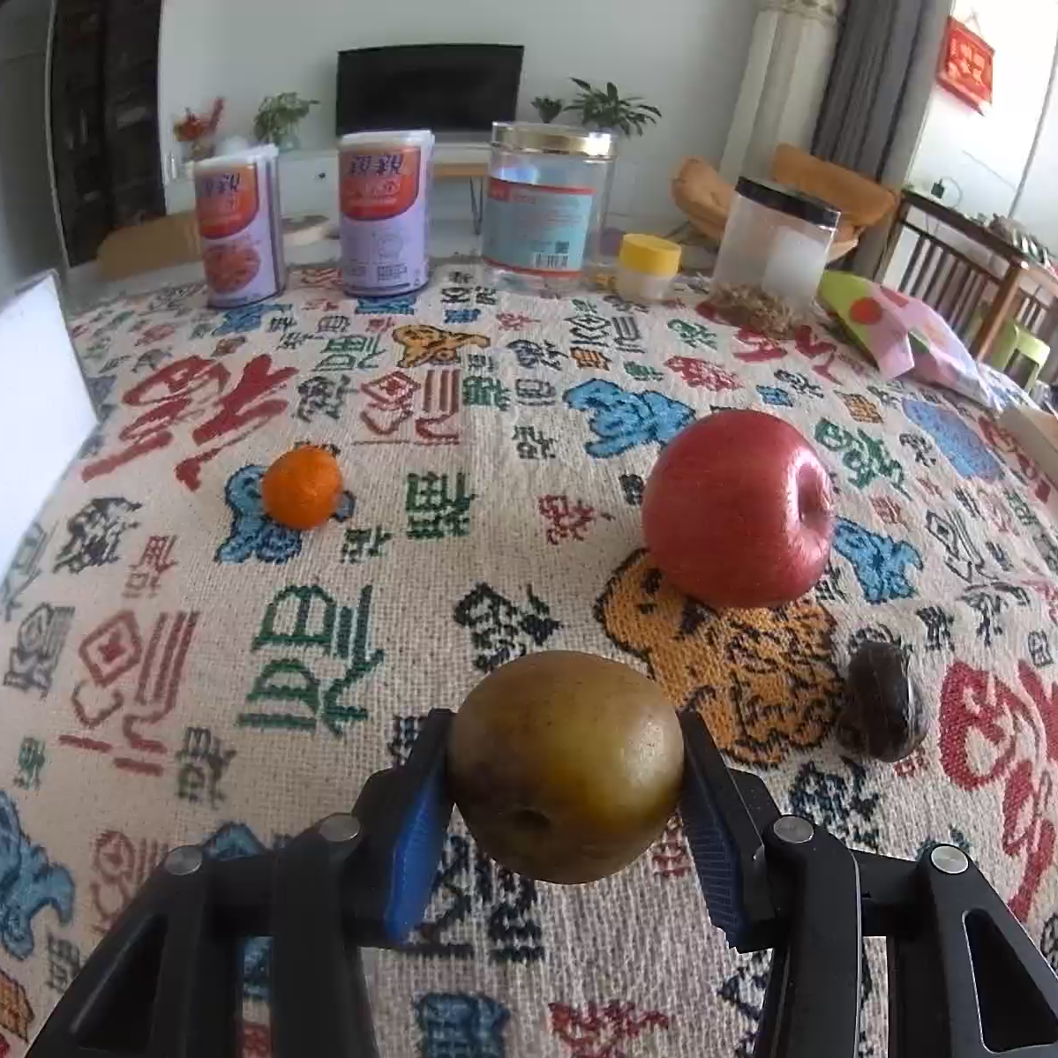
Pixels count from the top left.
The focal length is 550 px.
> From where the camera stands, is the counter seen at column 393, row 442 or the brown-green pear seen at column 567, row 766 closer? Reply in plain English.
The brown-green pear, by the look of it.
> 60 millimeters wide hole, the brown-green pear seen at column 567, row 766 pass or not
yes
